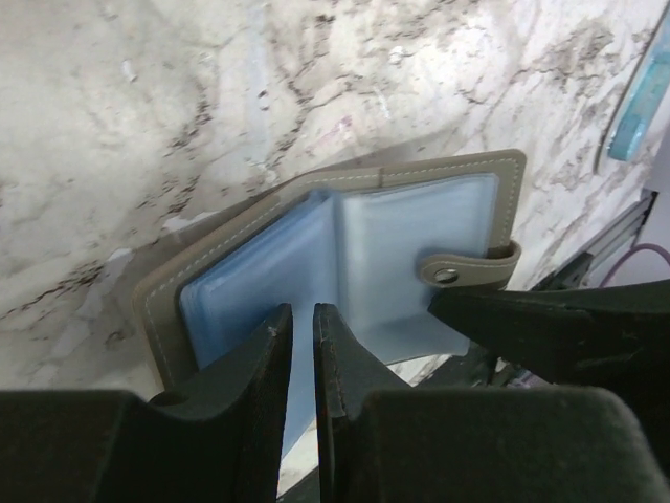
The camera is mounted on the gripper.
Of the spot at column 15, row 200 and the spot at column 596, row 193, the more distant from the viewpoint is the spot at column 596, row 193.
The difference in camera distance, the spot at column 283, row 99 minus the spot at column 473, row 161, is -2.9 cm.
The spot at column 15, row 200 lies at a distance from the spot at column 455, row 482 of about 10.9 cm.
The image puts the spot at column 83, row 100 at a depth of 10.1 cm.
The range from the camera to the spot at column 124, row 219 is 11.9 cm.
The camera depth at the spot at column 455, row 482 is 3.0 cm.
